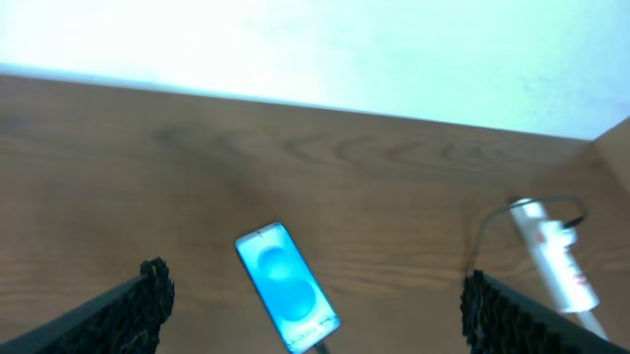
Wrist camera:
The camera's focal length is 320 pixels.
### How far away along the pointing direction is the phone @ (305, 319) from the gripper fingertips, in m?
0.206 metres

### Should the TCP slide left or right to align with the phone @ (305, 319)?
left

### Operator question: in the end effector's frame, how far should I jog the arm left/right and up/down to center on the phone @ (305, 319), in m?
left by 0.015 metres; down by 0.259 metres

